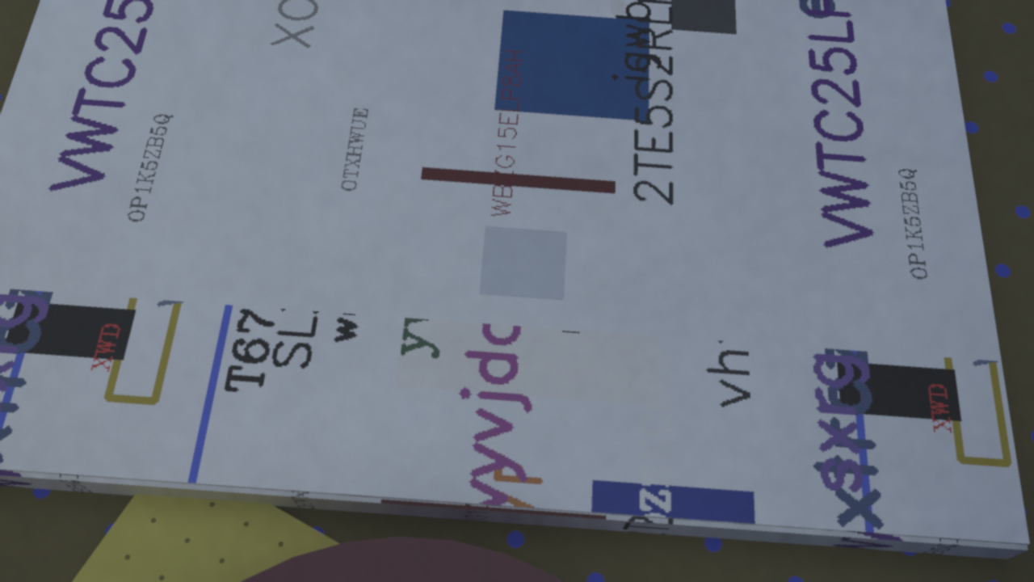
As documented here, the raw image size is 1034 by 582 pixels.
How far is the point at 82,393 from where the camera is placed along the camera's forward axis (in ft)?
0.671

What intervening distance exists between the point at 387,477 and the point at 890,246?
0.120 meters

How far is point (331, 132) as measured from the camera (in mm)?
234

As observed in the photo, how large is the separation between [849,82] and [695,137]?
4.2cm

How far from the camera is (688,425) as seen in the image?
0.675 ft

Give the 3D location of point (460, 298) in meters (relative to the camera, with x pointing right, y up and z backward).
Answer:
(-0.012, -0.002, -0.216)

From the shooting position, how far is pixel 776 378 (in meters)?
0.211

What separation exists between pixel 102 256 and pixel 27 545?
6.0 cm

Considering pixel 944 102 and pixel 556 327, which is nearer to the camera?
pixel 556 327

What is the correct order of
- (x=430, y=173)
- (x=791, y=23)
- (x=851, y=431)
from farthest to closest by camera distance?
(x=791, y=23), (x=430, y=173), (x=851, y=431)

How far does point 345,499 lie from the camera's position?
198mm

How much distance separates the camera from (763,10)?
0.254 m

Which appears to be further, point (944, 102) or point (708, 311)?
point (944, 102)

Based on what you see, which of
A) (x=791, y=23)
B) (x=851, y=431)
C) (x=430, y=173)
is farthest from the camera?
(x=791, y=23)

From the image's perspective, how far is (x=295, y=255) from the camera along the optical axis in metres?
0.220

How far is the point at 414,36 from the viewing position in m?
0.247

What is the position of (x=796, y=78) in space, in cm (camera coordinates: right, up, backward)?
(6.7, 5.1, -24.5)

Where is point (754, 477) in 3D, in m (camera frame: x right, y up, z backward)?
(0.047, -0.037, -0.201)

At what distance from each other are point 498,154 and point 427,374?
0.056 metres

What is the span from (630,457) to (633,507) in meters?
0.010

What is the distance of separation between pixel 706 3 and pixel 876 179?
2.43 inches

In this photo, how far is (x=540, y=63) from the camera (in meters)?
0.244
